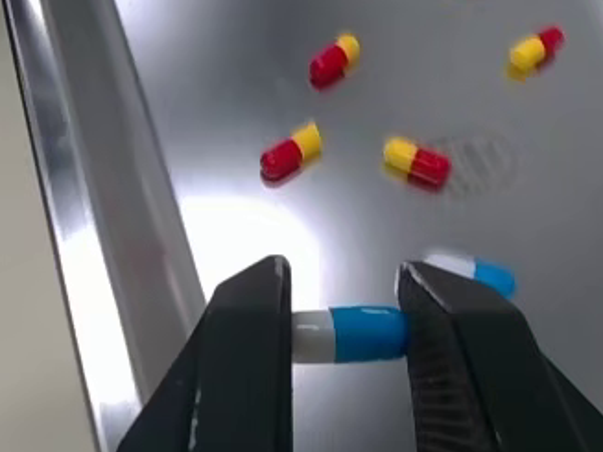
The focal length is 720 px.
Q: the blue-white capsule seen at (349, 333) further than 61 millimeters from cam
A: Yes.
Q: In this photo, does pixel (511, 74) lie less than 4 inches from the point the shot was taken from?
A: No.
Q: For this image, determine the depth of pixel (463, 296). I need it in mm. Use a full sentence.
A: Pixel (463, 296) sits 85 millimeters from the camera.
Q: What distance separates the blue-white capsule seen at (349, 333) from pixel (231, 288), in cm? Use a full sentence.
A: The segment joining the blue-white capsule seen at (349, 333) and pixel (231, 288) has a length of 1.8 centimeters.
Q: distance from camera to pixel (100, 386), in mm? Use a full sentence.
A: From where the picture was taken, pixel (100, 386) is about 144 millimeters away.
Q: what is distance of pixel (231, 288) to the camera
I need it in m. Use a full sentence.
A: The depth of pixel (231, 288) is 0.087 meters.
